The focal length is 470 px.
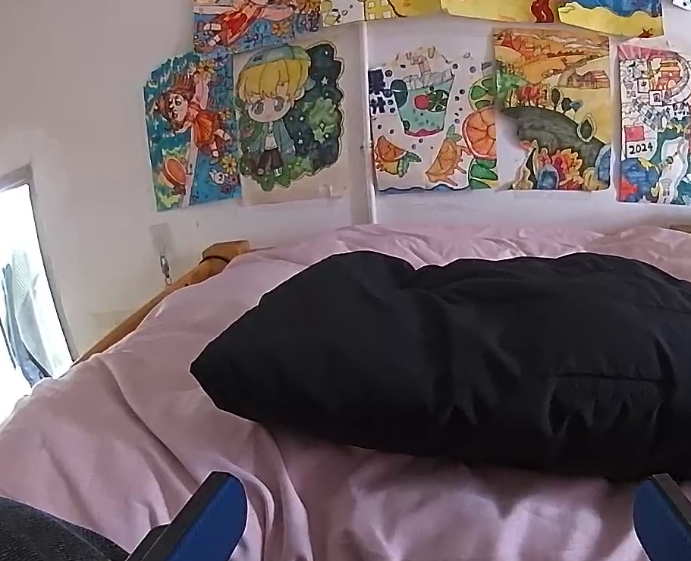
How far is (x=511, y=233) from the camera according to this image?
2.958 ft

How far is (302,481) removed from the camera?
255mm

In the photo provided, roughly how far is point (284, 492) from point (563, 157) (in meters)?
0.913

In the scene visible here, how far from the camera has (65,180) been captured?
1.173 metres

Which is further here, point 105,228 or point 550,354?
point 105,228

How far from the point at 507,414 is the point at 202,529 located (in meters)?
0.159

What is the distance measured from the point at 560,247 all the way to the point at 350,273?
0.643 metres

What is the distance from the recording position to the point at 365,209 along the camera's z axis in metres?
1.027

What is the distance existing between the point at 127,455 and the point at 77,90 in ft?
3.955

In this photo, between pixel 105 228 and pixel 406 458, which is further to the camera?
pixel 105 228

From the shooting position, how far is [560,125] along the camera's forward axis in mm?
886

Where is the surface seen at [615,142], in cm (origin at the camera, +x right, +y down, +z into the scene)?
(56.7, -32.3, 86.8)

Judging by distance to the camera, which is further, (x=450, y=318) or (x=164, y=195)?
(x=164, y=195)

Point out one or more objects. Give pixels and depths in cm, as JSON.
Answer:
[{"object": "pale pink duvet", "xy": [486, 559], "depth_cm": 20.0}, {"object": "plain black padded jacket", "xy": [545, 362], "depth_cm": 20.9}, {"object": "drawings", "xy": [554, 88], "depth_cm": 86.4}]

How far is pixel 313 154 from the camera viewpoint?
1.013 metres

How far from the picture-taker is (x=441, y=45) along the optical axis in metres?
0.887

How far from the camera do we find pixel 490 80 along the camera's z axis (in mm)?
889

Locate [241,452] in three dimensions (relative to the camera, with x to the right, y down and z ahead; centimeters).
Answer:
(-6.6, 10.1, 26.8)
